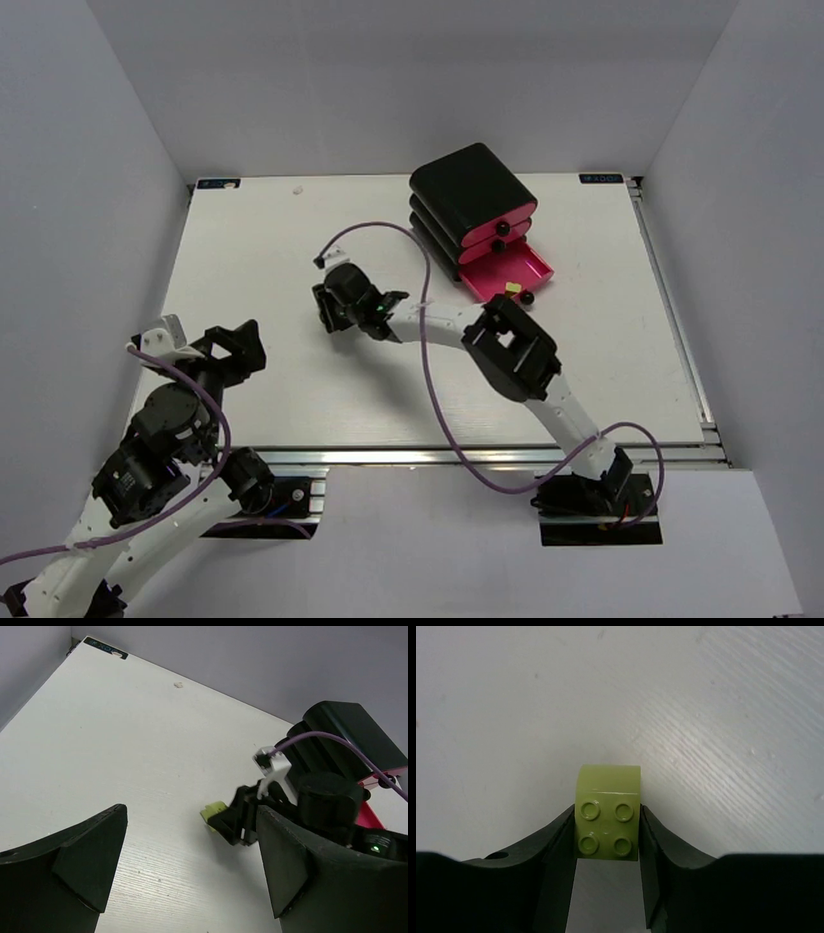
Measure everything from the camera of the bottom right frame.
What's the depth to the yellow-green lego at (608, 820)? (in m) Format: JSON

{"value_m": 0.119}

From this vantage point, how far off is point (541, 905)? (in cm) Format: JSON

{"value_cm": 7.1}

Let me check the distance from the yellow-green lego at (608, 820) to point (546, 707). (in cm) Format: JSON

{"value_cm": 9.6}

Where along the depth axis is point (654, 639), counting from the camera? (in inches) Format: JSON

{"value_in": 6.2}

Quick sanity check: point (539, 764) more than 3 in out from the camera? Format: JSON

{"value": true}

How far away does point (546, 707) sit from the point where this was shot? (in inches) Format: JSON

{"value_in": 6.6}

